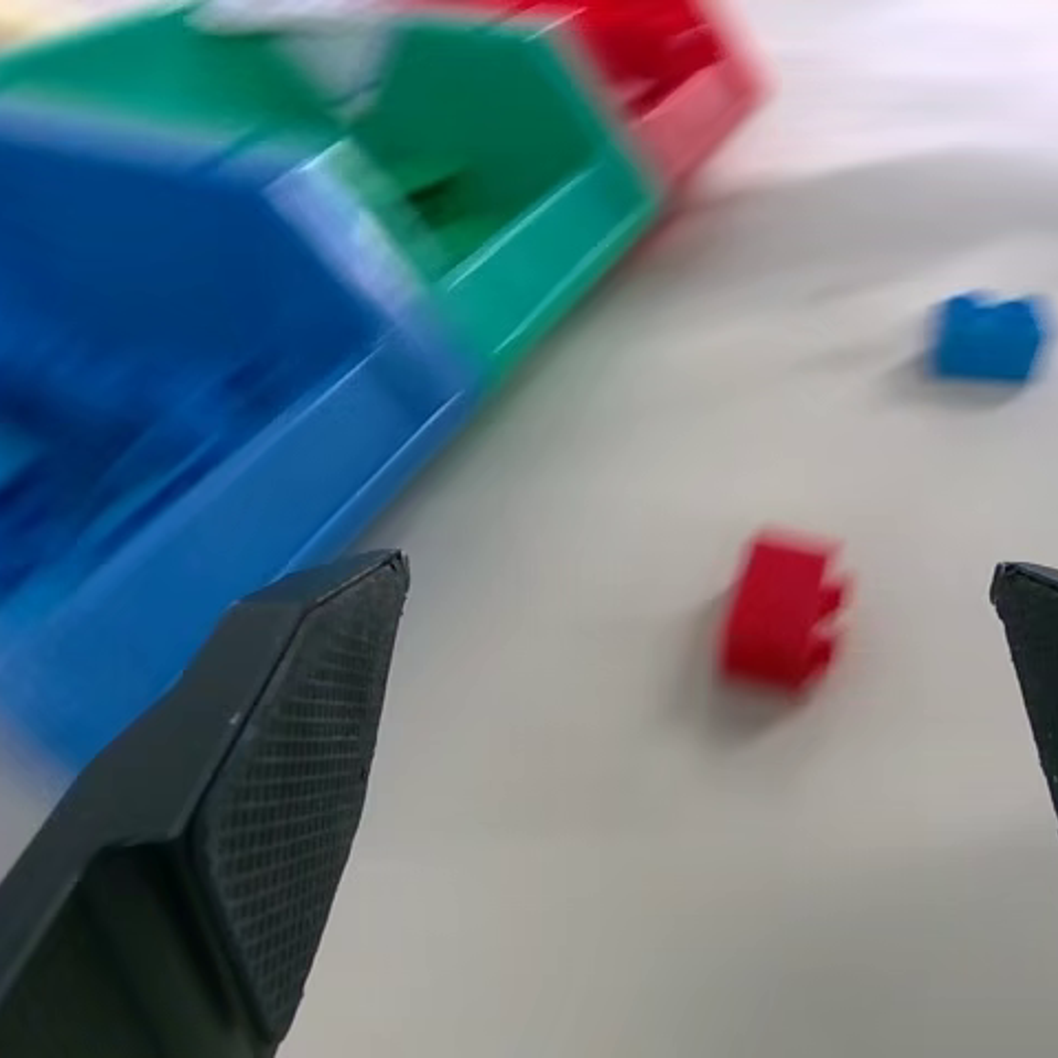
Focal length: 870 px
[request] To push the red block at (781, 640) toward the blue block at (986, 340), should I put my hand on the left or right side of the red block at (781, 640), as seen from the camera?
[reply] left
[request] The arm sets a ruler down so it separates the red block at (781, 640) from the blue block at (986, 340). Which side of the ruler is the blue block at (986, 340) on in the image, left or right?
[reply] right
